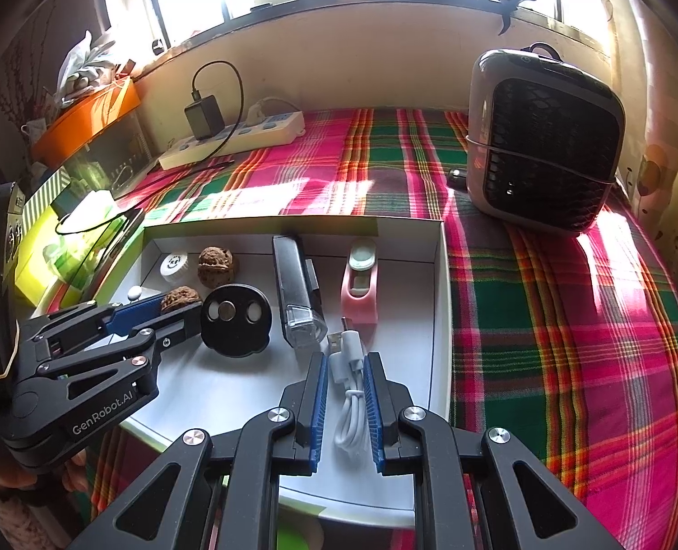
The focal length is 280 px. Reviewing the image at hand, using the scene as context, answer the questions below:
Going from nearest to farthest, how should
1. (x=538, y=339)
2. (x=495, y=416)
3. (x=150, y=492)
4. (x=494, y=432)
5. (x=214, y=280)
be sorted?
(x=150, y=492)
(x=494, y=432)
(x=495, y=416)
(x=538, y=339)
(x=214, y=280)

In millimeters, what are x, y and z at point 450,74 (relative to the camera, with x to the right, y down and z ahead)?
(174, -322, 329)

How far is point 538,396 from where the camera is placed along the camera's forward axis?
0.108 metres

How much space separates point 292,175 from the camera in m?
0.276

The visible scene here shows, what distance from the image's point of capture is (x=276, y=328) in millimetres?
158

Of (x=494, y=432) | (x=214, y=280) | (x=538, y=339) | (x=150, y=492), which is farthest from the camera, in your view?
(x=214, y=280)

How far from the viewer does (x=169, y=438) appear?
0.118 metres

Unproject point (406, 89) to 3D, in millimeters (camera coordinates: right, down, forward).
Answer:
(108, -306, 370)

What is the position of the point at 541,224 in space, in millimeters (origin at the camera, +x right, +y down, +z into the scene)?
(153, -41, 167)

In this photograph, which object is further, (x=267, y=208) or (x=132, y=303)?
(x=267, y=208)

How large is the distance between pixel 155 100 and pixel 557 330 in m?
0.710

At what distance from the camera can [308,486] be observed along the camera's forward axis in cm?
10.0

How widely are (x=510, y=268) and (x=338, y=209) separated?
140mm

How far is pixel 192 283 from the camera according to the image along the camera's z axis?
0.192 m

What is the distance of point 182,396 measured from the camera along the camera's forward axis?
0.136 m

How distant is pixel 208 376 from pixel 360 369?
0.091m

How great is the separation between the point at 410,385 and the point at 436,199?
157 mm

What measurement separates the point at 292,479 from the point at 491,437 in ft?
0.305

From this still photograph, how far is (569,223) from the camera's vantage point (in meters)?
0.153

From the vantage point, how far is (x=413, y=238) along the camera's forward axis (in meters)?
0.160

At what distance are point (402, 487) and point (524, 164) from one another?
200mm

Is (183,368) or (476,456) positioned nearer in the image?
(476,456)
